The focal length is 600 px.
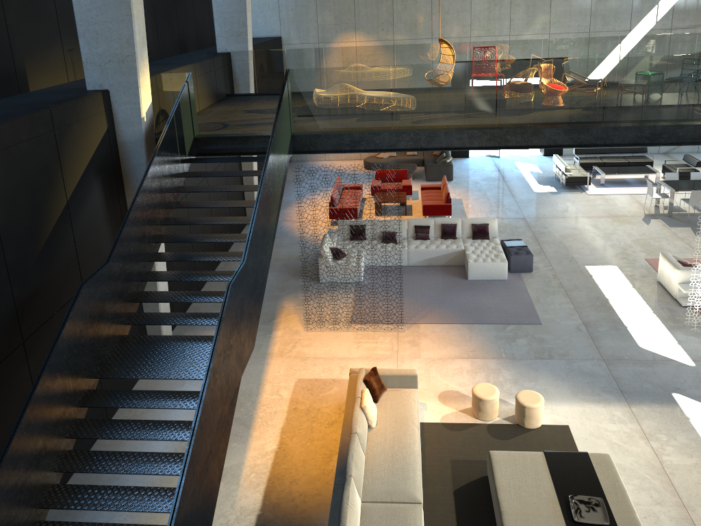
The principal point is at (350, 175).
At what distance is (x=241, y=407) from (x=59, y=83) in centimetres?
622

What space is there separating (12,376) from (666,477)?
26.6ft

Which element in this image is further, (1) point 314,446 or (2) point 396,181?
(2) point 396,181

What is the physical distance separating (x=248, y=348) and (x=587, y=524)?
14.0ft

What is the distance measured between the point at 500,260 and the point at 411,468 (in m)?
6.46

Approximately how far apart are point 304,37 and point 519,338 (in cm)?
1492

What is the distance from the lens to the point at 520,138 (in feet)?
33.3

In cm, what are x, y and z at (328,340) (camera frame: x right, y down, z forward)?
(-40, 306, 1111)

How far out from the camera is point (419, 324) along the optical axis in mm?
11530

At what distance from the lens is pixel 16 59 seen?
919 centimetres

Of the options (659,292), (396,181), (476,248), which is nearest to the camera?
(659,292)

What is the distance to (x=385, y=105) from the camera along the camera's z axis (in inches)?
677

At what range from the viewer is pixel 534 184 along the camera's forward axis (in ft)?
64.3

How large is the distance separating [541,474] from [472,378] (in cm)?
258

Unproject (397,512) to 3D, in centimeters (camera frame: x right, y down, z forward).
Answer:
(53, 384, 684)

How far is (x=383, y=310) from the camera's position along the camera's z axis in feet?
37.5

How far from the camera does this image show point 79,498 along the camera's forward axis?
6105 mm

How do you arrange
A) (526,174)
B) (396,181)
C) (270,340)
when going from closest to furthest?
(270,340), (396,181), (526,174)

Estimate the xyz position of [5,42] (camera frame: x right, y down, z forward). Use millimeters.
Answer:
(-5129, -1969, 8939)

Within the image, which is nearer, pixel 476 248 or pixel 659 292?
pixel 659 292

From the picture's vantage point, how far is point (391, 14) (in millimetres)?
21963

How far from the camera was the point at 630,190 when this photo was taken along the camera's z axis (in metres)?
18.5
